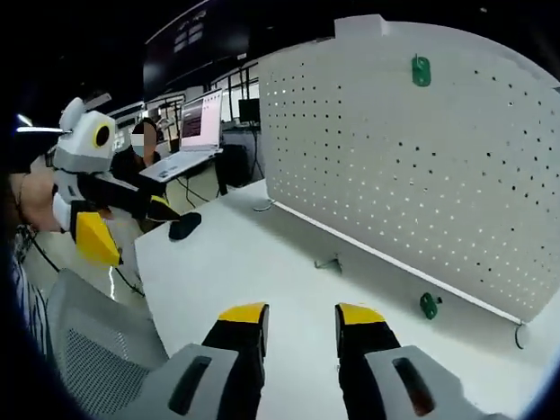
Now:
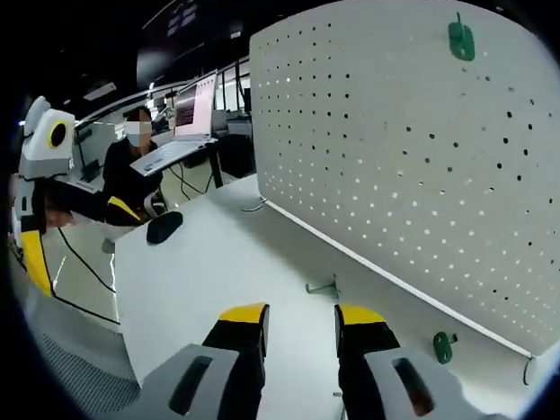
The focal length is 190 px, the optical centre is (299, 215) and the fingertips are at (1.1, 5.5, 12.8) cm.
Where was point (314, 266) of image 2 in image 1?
[319, 250]
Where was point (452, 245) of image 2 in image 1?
[438, 228]
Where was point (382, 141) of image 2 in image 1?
[370, 151]
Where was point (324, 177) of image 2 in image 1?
[324, 180]
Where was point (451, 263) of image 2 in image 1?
[440, 244]
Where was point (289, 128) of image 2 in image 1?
[294, 141]
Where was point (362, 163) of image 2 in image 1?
[353, 167]
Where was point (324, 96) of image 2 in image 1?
[322, 117]
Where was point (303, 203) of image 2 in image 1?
[307, 201]
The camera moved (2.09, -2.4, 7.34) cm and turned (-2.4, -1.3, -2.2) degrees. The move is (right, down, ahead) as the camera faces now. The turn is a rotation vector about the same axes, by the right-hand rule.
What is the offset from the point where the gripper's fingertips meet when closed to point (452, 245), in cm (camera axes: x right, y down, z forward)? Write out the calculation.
Match in image 1: (438, 228)
Lens distortion: too large to triangulate
Estimated depth ≈ 16.0 cm
Right of the camera ≈ 17.1 cm
Down from the camera ≈ 3.3 cm
From the fingertips = (right, down, depth) - fingertips = (17.1, 3.3, 16.0) - (1.1, 5.5, 12.8) = (16.0, -2.2, 3.2) cm
Between the fingers? no
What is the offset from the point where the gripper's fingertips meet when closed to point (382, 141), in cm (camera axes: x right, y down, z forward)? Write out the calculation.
Match in image 1: (370, 151)
Lens distortion: too large to triangulate
Estimated depth ≈ 18.3 cm
Right of the camera ≈ 9.1 cm
Down from the camera ≈ -8.1 cm
From the fingertips = (right, down, depth) - fingertips = (9.1, -8.1, 18.3) - (1.1, 5.5, 12.8) = (8.0, -13.6, 5.5) cm
Between the fingers? no
